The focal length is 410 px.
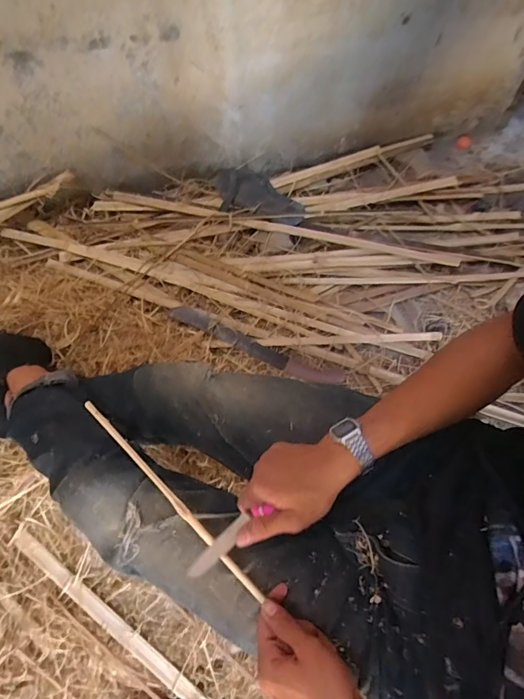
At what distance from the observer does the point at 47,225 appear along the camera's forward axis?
1018 mm

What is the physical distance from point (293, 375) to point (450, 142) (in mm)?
939

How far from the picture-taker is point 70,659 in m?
0.697

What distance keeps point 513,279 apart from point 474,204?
0.826 ft

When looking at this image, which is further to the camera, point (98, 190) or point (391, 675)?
point (98, 190)

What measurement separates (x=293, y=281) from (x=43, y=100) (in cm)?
64.9

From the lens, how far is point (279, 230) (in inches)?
39.73

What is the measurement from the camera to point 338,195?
1.066m

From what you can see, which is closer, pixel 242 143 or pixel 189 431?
pixel 189 431

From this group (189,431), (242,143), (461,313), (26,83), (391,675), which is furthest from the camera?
(242,143)

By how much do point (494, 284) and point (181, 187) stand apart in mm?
817

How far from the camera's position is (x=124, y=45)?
79.8 centimetres

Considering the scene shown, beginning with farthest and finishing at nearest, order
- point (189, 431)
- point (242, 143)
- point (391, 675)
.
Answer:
1. point (242, 143)
2. point (189, 431)
3. point (391, 675)

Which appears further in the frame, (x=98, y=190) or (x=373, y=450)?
(x=98, y=190)

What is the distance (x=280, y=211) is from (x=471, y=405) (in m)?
0.730

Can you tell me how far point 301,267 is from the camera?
0.994 metres

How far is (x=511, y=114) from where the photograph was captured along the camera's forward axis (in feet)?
4.020

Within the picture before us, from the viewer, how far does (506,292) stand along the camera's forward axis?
3.159ft

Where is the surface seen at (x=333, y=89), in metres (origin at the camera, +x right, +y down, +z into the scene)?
(0.176, -0.642, 1.019)

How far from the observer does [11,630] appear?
70.6cm

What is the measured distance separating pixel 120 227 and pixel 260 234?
0.347 metres

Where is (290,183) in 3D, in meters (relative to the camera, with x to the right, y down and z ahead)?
(0.076, -0.441, 1.094)

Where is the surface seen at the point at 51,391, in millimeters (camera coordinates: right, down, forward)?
(-357, 72, 700)
